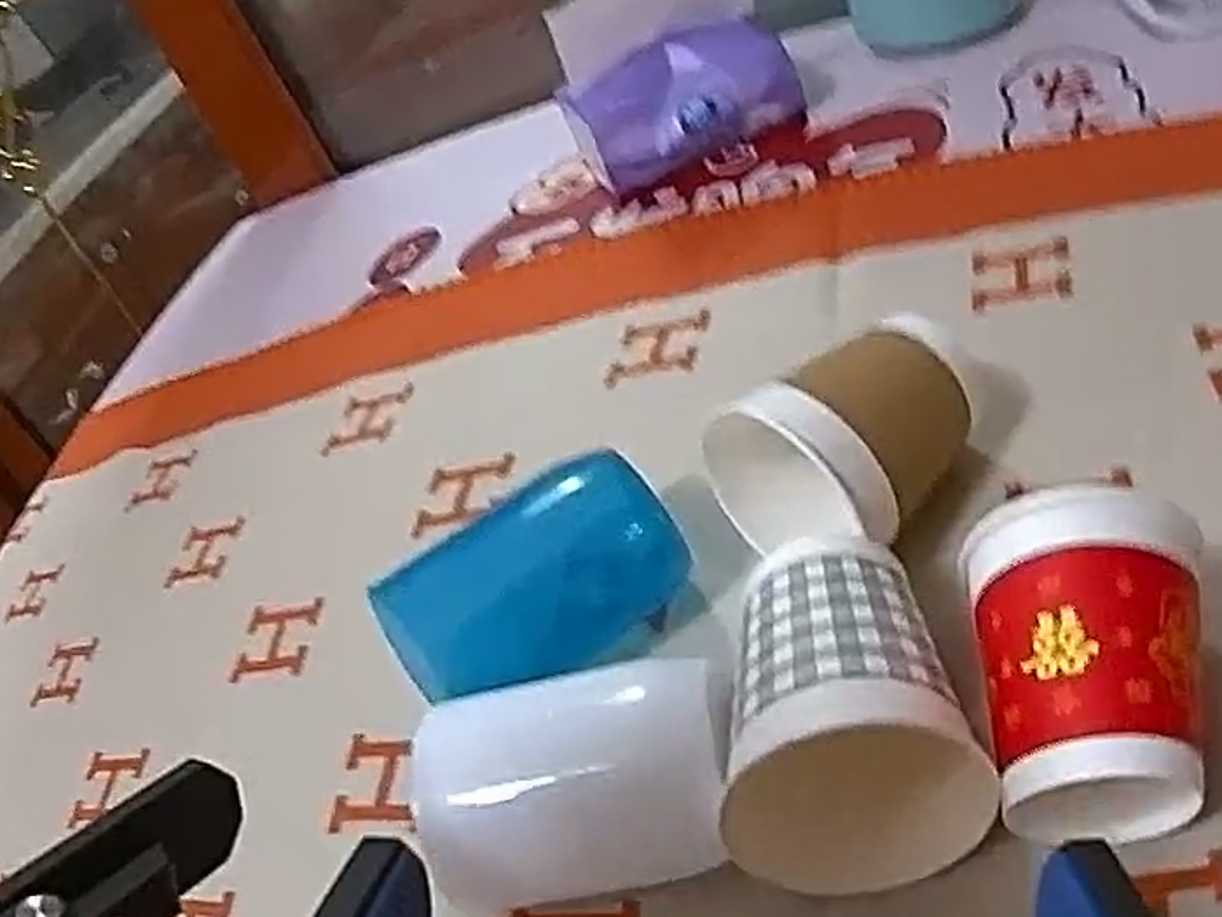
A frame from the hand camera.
Question: In the picture, would the white cup at (576, 785) be moved right or left to get to the red paper cup at (1081, 579)?
Answer: Right.

Question: Toward the brown paper cup at (838, 446): must the blue plastic cup at (568, 572) shift left or right in the frame?
Answer: Right.

Question: Is the width of the brown paper cup at (838, 446) under 0.1 meters?
Answer: Yes.

Question: In the camera image, is the white cup at (576, 785) up or down from the blue plastic cup at (568, 572)?
Answer: Down.

